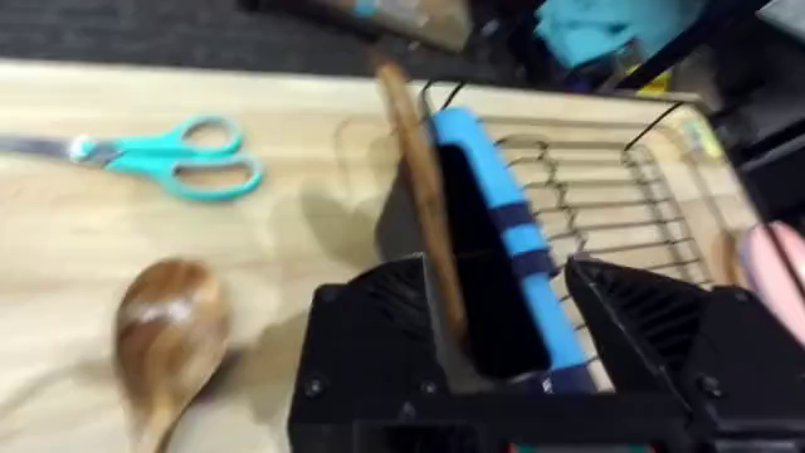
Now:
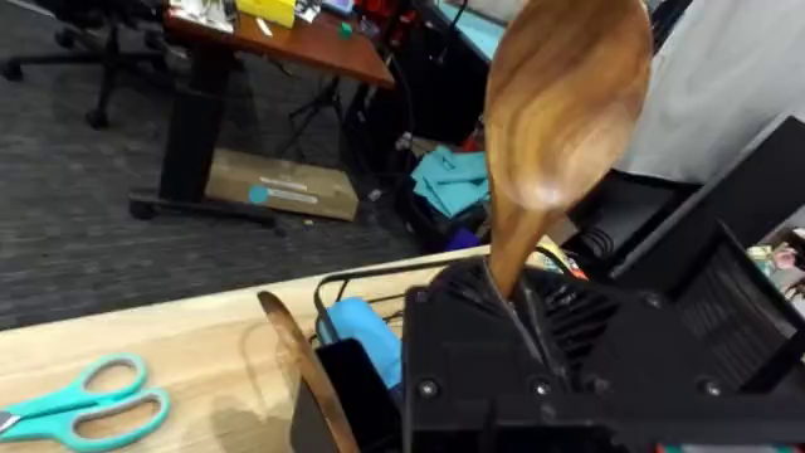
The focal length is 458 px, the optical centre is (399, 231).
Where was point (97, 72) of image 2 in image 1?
out of view
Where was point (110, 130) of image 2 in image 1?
out of view
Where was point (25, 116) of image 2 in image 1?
out of view
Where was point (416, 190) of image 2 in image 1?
[539, 29]
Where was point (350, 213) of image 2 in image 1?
[458, 44]
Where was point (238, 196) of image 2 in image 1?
[343, 3]
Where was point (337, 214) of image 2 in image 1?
[444, 44]
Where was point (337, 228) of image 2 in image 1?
[442, 59]
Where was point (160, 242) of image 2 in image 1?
[263, 39]
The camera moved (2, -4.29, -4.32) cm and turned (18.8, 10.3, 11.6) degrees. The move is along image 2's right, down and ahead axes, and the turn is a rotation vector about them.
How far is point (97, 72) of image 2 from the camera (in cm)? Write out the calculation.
Same point in image 1: out of view, so can't triangulate
Depth by eye ≈ 220.6 cm
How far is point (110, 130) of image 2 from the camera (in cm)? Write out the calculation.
Same point in image 1: out of view, so can't triangulate
Depth by eye ≈ 194.3 cm
